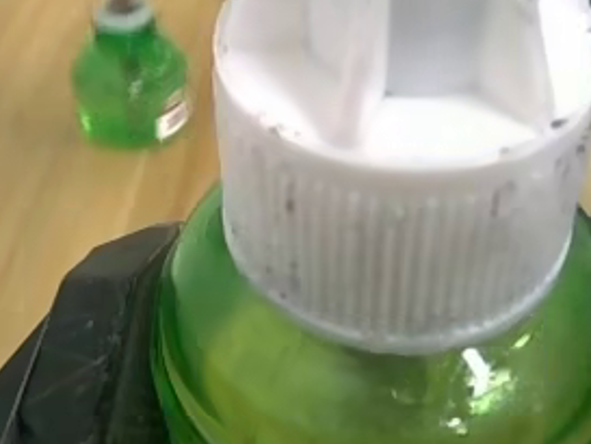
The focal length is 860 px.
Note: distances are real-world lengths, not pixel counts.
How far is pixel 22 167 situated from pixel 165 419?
263 mm

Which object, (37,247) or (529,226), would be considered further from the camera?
(37,247)

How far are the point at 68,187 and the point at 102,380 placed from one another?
0.841 feet

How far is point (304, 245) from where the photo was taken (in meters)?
0.061

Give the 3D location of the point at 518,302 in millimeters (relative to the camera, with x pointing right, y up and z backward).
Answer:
(16, -6, -63)

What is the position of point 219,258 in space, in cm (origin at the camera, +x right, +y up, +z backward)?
(-0.6, -0.3, -7.0)

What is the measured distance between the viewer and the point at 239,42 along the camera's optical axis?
0.206 feet

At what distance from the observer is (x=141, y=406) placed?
0.070 meters

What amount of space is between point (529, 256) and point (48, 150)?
28.8cm

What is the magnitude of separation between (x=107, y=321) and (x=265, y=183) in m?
0.020

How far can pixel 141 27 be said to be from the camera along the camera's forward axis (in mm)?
310

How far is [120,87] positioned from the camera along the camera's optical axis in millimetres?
316

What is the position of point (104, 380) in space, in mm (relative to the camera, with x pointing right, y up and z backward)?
(-14, -12, -65)

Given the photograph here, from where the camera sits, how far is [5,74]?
36.0 cm

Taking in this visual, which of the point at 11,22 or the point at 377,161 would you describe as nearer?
the point at 377,161

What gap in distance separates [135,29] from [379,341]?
267mm

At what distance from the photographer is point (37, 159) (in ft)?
1.060

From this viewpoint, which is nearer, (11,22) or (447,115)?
(447,115)

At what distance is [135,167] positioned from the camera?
318mm

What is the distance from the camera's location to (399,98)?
59 mm
